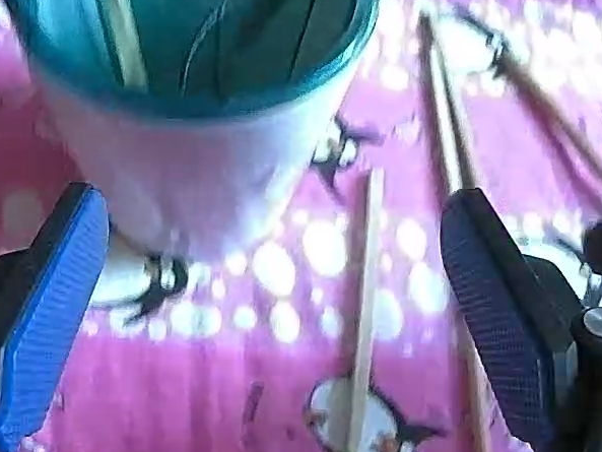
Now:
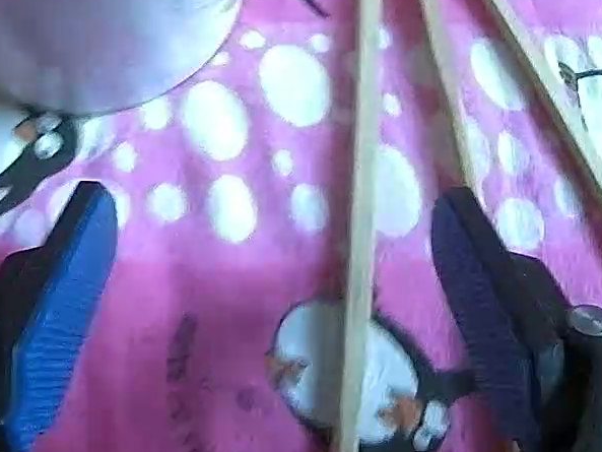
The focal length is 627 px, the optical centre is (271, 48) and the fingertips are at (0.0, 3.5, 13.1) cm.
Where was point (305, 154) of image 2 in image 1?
[330, 291]
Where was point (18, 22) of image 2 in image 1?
[152, 193]
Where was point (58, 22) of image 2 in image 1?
[179, 195]
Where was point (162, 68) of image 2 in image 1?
[243, 233]
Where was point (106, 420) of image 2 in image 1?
[203, 447]
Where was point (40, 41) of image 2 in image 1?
[166, 208]
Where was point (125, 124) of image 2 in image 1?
[218, 268]
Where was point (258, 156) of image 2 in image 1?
[301, 292]
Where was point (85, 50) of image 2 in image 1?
[195, 216]
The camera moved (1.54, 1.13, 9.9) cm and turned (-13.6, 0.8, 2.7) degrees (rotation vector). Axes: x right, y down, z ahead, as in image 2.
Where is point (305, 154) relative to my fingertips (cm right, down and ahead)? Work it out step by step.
Match in image 1: (330, 291)
Lens distortion: too large to triangulate
Depth ≈ 15.7 cm
Right of the camera = (x − centre x) × depth / focal length = (305 − 271) × 15.7 / 627 = 0.9 cm
Down from the camera = (y − centre y) × depth / focal length = (154 − 48) × 15.7 / 627 = 2.7 cm
From the fingertips = (right, down, depth) − fingertips = (0.9, 2.7, 15.7) − (0.0, 3.5, 13.1) = (0.9, -0.8, 2.6) cm
Would closing now pinch that exact spot? no
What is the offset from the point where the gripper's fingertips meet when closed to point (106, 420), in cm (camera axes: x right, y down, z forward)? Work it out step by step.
Match in image 1: (203, 447)
Lens distortion: too large to triangulate
Depth ≈ 11.7 cm
Right of the camera ≈ -3.6 cm
Down from the camera ≈ 8.2 cm
From the fingertips = (right, down, depth) − fingertips = (-3.6, 8.2, 11.7) − (0.0, 3.5, 13.1) = (-3.6, 4.7, -1.4) cm
Would closing now pinch that exact spot? no
